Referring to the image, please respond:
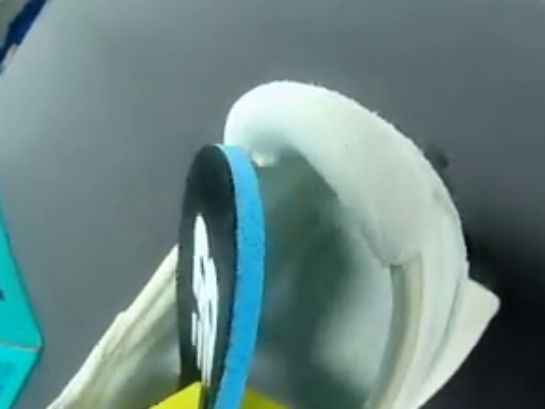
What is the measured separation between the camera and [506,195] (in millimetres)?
154

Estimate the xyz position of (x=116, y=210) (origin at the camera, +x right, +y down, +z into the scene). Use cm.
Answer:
(-11.4, 0.3, 27.4)

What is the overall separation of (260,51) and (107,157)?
0.151 m

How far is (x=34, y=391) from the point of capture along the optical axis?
0.256 meters

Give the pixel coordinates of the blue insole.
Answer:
[221, 266]

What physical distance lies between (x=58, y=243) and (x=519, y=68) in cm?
35.3

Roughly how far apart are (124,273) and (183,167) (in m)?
0.082

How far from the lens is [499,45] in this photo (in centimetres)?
17.7

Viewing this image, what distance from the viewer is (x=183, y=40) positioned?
0.309 meters

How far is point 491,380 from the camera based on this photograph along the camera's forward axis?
13.1 centimetres

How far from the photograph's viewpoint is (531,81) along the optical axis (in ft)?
0.534

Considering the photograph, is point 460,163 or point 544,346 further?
point 460,163

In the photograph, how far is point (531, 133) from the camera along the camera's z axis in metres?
0.156

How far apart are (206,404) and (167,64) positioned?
284 millimetres

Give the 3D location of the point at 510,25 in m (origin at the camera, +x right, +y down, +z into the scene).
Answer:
(0.137, -0.102, 0.176)

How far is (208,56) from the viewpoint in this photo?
11.18 inches

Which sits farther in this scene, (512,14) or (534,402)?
(512,14)
